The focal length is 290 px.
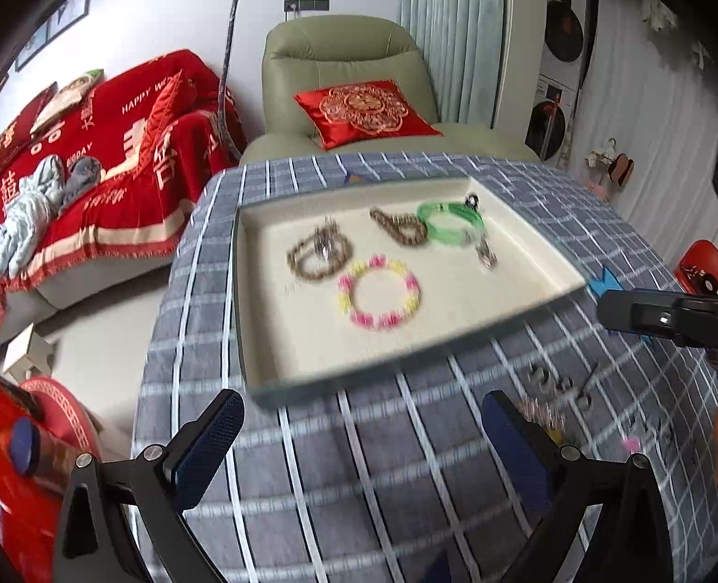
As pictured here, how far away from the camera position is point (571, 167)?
179.1 centimetres

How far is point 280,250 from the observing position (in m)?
0.267

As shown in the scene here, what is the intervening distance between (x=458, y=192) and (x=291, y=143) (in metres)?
0.579

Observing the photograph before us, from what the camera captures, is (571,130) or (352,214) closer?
(352,214)

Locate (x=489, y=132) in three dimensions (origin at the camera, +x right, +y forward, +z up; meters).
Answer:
(0.520, 0.941, 0.650)

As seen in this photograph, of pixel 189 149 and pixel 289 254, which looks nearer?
pixel 289 254

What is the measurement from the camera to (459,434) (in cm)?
15.0

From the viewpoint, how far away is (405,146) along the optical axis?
0.784 meters

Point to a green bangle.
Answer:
[450, 222]

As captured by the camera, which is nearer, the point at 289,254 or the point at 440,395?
the point at 440,395

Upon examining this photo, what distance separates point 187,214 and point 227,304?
73.5 centimetres

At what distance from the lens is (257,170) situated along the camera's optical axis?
1.400ft

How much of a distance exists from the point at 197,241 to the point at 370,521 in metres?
0.307

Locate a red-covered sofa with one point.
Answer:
[96,151]

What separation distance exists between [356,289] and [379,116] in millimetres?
858

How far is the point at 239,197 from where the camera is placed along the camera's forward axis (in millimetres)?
356

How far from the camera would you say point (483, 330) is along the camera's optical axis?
17.1 cm

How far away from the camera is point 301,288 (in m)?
0.231

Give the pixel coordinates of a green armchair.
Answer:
[345, 57]

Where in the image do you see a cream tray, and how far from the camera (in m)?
(262,368), 0.176 m

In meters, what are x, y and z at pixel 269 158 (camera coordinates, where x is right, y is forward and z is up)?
(-0.225, 0.643, 0.337)
